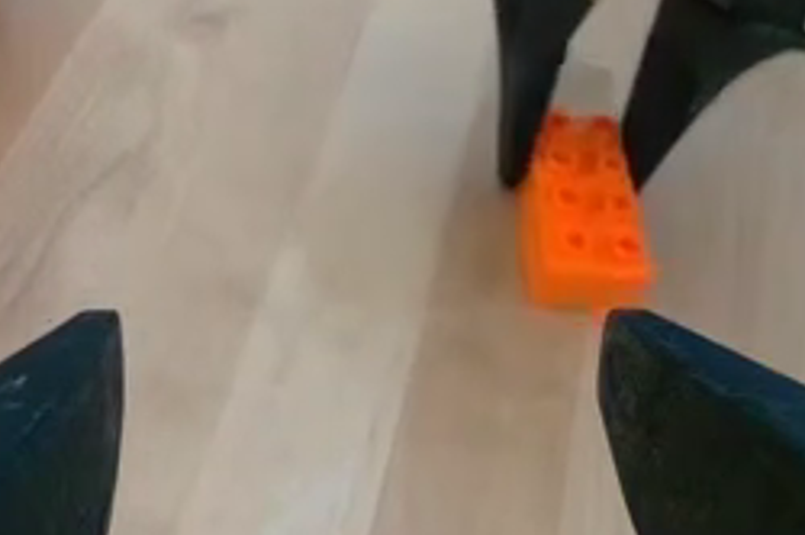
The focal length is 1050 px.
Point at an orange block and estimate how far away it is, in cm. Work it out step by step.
Position in the image: (584, 230)
Endpoints: (523, 209), (635, 209)
Size in the image = 635 - 523 = 112 px
True size ≈ 3.4 cm
Depth = focal length × true size / size in the image = 1050 × 3.4 / 112 = 31.9 cm
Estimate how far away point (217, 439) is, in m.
0.279
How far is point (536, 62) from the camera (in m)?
0.312
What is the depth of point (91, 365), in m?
0.092
